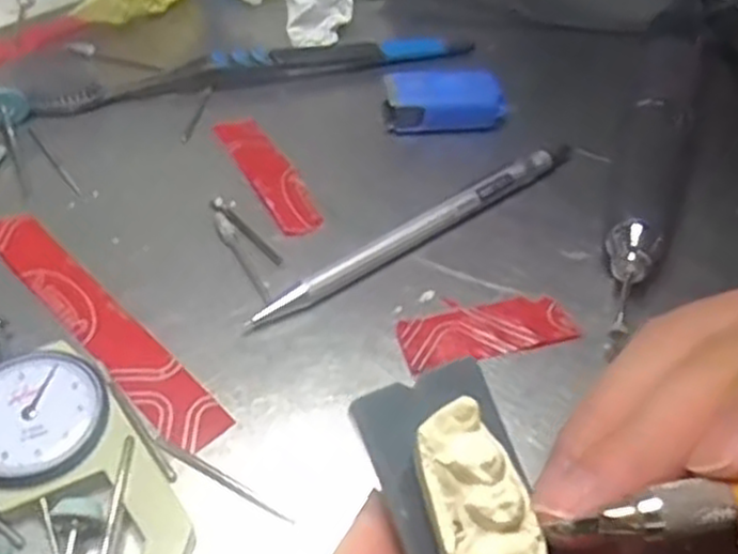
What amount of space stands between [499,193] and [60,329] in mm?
150

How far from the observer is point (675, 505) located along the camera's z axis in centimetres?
13.3

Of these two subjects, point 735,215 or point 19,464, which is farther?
point 735,215

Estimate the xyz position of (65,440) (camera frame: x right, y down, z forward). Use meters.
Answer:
(-0.076, 0.041, 0.208)

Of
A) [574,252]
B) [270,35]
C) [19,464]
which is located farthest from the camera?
[270,35]

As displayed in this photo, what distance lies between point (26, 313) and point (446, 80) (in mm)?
171

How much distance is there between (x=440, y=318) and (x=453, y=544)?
12.2cm

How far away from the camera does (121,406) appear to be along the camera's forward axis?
22.1cm

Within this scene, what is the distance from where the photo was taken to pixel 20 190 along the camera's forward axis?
282 millimetres

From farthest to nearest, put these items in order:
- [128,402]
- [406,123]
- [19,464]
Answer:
[406,123] → [128,402] → [19,464]

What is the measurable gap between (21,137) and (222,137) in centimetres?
7.1

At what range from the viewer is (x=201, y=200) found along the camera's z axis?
0.283 m

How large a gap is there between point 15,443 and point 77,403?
17 millimetres

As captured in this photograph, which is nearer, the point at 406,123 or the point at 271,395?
the point at 271,395

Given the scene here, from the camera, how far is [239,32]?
37.3 cm

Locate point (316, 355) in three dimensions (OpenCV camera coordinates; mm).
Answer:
(-15, 23, 243)

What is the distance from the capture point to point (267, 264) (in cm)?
26.5

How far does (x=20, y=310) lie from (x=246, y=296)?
6.7 centimetres

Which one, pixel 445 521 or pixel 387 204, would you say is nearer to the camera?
pixel 445 521

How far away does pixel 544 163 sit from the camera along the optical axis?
294 mm

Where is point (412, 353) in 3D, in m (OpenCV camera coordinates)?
(0.013, 0.023, 0.242)

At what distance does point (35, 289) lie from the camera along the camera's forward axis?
254mm

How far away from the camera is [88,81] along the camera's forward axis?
1.047 feet
